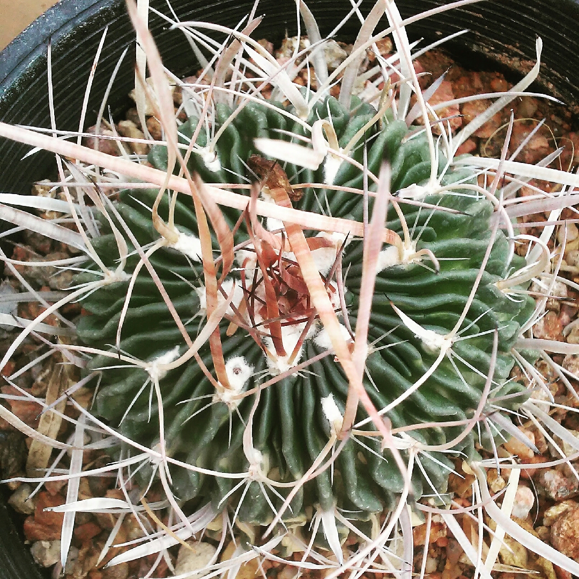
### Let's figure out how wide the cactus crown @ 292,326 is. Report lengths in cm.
7.5

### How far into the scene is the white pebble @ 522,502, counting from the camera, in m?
0.195

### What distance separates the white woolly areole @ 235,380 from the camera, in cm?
14.6

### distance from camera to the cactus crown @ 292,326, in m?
0.153

